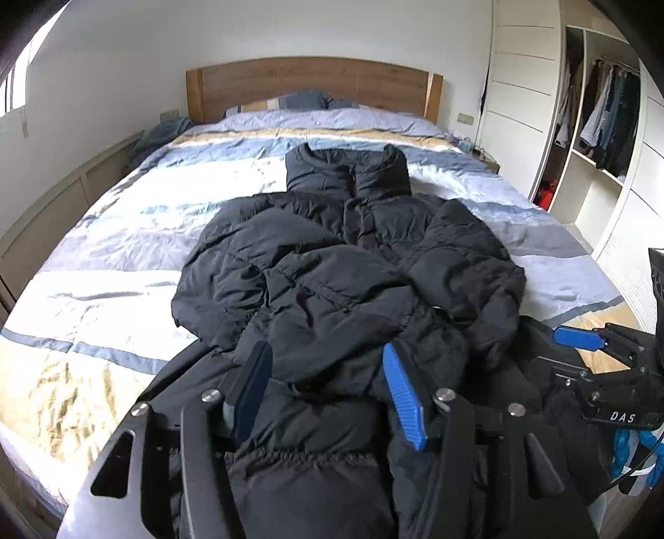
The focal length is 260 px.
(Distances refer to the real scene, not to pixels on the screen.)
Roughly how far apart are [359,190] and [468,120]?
6.532 feet

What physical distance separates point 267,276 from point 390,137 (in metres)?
1.285

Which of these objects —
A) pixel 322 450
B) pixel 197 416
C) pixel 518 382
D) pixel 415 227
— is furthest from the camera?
pixel 415 227

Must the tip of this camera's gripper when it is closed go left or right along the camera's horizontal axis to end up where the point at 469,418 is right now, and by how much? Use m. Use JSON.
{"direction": "right", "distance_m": 0.042}

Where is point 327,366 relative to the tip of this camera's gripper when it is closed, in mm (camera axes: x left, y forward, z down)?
(1, 44, 28)

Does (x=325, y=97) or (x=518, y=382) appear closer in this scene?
(x=518, y=382)

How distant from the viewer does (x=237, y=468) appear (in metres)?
0.143

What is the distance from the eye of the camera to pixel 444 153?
3.506 ft

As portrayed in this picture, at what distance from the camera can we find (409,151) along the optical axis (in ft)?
3.304

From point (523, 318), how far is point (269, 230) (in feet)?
1.191

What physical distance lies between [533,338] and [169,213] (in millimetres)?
743

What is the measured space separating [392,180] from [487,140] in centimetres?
190.8

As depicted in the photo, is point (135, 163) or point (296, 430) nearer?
point (296, 430)

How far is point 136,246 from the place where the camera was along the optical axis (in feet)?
1.348

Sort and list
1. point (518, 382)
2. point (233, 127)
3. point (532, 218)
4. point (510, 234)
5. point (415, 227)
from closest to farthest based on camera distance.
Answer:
point (518, 382)
point (415, 227)
point (510, 234)
point (532, 218)
point (233, 127)

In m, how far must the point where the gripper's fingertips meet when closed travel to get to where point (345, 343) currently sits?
0.055

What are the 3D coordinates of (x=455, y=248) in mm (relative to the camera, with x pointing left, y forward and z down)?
(-159, 293, -39)

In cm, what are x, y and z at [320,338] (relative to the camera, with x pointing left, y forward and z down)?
(0.6, 18.9, 4.4)

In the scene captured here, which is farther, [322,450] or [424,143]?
[424,143]

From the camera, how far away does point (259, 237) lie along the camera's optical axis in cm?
28.1

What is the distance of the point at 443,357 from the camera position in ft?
0.576

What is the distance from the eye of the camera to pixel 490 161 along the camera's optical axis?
154.1cm

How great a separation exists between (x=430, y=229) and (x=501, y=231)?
0.330m

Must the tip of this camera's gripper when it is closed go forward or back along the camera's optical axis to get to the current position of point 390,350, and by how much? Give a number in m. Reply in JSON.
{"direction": "back", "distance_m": 0.020}

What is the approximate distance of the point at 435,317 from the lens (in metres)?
0.206

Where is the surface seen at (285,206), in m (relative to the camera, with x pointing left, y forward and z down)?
(0.076, 0.426, -0.125)

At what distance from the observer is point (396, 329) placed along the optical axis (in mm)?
196
